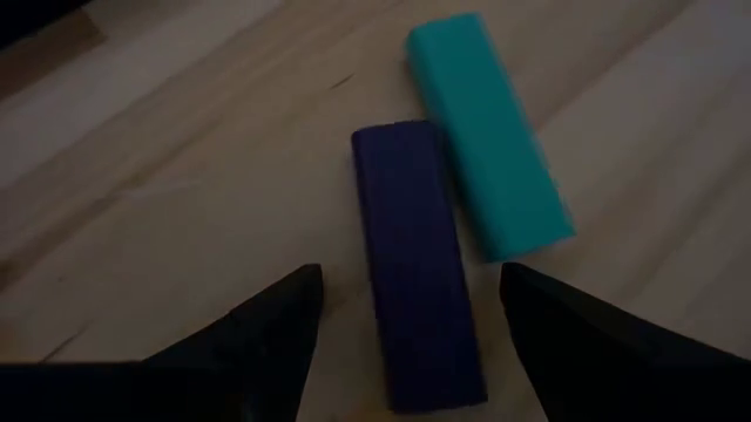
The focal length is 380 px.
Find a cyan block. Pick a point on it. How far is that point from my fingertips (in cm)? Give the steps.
Where the fingertips would meet: pixel (413, 280), depth ~ 11.0 cm
Cyan block: pixel (487, 135), depth ~ 10.6 cm
Ahead = object depth - fingertip depth = 10.6 - 11.0 = -0.4 cm
Right of the fingertips ~ 2.0 cm
Down from the fingertips ~ -4.1 cm
Total distance = sqrt(ahead**2 + right**2 + down**2) = sqrt((-0.4)**2 + 2.0**2 + (-4.1)**2) = 4.6 cm
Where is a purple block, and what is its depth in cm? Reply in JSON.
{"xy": [417, 265], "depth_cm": 9.7}
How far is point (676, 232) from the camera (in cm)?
11.7
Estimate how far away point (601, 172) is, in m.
0.12
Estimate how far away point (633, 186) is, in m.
0.12
